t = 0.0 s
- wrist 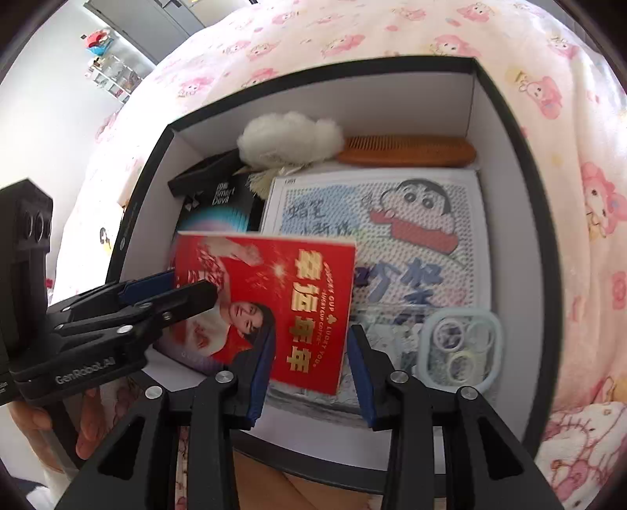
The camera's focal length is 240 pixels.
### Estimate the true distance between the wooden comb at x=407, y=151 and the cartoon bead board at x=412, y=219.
2.6 inches

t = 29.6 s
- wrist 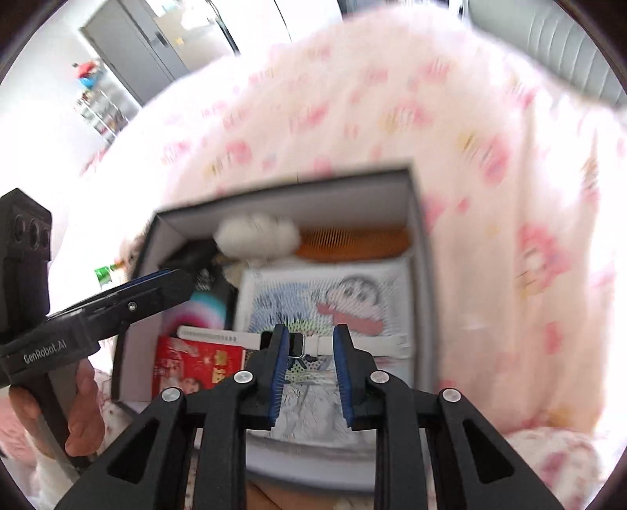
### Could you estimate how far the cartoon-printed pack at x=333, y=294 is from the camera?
8.4 inches

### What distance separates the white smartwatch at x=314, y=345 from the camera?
7.9 inches

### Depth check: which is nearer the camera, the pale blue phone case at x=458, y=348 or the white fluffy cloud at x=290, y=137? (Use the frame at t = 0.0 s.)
the pale blue phone case

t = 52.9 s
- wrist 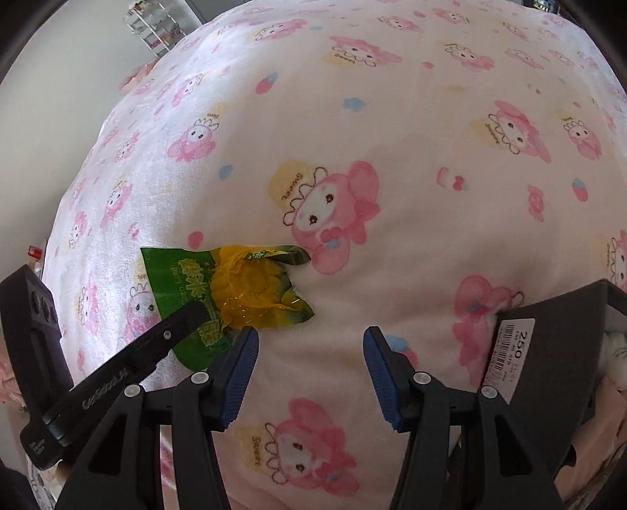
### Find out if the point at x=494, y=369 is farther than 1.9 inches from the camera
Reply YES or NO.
YES

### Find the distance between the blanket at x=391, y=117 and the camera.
6.6 inches

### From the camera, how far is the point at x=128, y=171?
11.1 inches

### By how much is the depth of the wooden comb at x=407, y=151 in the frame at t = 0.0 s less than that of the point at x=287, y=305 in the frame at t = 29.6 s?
2.2 inches

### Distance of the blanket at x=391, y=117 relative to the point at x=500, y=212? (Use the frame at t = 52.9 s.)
4.6 inches

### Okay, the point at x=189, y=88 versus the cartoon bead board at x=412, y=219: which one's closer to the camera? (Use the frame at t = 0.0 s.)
the cartoon bead board at x=412, y=219

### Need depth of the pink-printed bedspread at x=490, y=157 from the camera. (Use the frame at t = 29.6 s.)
9.0 inches

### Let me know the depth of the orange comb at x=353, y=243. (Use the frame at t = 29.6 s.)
9.2 inches

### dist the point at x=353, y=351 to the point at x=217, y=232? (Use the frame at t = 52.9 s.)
5.7 inches

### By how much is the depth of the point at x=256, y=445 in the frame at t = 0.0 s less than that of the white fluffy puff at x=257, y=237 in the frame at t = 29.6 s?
5.6 inches

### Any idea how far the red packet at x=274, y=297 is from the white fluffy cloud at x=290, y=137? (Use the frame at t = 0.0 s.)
5.0 inches

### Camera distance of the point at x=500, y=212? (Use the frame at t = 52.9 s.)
5.3 inches

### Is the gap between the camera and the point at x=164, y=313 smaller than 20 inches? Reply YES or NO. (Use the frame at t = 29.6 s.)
YES

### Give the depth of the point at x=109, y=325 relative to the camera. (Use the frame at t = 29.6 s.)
4.9 inches

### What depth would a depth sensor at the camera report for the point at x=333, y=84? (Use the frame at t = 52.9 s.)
7.1 inches

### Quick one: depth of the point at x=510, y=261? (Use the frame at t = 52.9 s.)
5.0 inches

